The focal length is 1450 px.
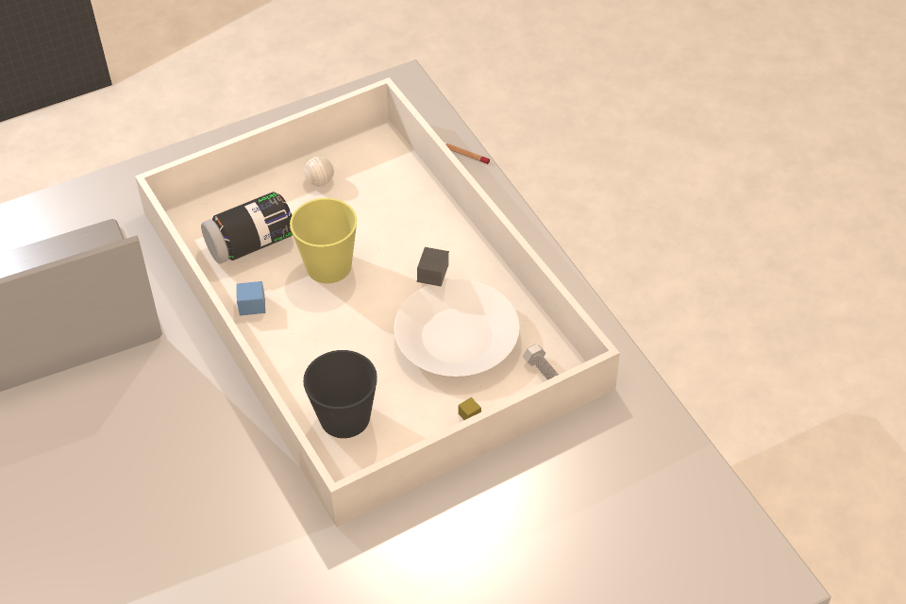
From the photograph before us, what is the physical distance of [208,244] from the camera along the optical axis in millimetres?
1995

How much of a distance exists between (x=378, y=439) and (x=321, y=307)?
232 mm

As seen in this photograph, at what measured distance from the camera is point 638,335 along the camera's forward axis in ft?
9.112

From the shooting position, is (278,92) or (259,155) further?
(278,92)

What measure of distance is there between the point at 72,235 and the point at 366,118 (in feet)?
1.508

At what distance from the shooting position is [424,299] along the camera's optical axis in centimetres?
193.1

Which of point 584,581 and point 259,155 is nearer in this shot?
point 584,581

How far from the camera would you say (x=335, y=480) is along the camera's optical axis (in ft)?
5.797

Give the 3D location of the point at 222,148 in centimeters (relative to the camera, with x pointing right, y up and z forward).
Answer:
(-32.5, 21.6, 204.7)

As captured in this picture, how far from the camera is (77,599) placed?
5.482ft

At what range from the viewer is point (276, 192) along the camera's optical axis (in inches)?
82.20

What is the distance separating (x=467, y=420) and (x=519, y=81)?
1.654 meters

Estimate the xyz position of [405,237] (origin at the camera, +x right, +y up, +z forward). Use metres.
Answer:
(-0.066, 0.090, 2.026)

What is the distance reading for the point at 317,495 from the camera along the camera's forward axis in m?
1.755

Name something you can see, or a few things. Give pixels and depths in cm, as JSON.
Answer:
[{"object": "bolt", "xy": [539, 360], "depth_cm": 185.8}, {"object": "cup", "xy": [342, 389], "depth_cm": 183.3}]

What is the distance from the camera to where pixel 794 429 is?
262.9 cm

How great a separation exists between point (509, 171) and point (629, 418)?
52.02 inches
